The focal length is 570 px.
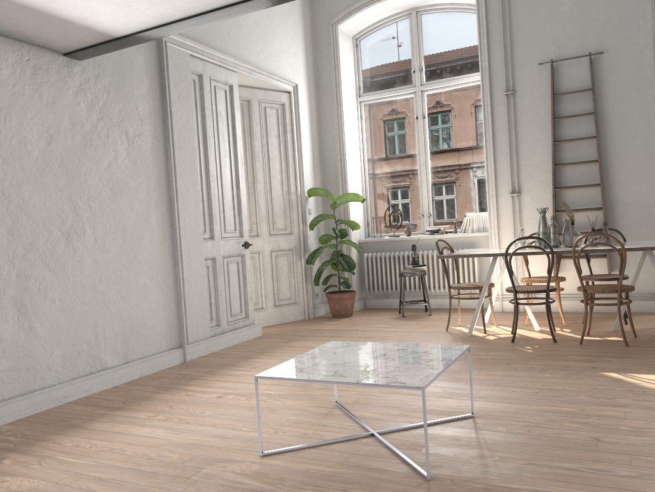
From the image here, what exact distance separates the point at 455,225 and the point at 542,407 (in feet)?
13.7

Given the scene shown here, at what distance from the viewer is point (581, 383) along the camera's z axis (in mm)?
3603

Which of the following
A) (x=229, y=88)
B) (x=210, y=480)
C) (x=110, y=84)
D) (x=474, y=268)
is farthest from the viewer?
(x=474, y=268)

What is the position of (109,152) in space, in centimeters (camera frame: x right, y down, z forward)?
(-170, -76, 442)

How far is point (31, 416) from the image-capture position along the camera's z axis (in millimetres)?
3666

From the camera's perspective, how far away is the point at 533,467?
243 cm

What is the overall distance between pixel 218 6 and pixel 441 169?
4.57 m

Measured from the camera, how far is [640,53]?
5.90 metres

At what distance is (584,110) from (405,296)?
10.0 ft

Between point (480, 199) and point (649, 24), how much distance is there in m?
2.57

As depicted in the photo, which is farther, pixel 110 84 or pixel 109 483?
pixel 110 84

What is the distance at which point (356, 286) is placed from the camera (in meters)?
7.58

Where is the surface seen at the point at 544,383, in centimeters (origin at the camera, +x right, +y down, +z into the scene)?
(140, 85, 366)

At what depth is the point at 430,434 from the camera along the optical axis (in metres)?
2.89

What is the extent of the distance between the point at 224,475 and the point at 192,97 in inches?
149

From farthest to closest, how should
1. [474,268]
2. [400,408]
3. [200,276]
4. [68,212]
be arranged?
[474,268] → [200,276] → [68,212] → [400,408]

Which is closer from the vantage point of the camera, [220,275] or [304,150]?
[220,275]

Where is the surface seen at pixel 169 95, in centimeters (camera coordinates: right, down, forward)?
(-141, -138, 503)

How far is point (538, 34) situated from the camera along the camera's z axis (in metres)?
6.33

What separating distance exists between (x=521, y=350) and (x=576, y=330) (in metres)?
0.96

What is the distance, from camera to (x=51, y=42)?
3.83 m

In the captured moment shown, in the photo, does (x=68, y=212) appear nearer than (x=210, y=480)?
No

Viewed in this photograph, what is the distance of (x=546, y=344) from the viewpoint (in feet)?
15.6
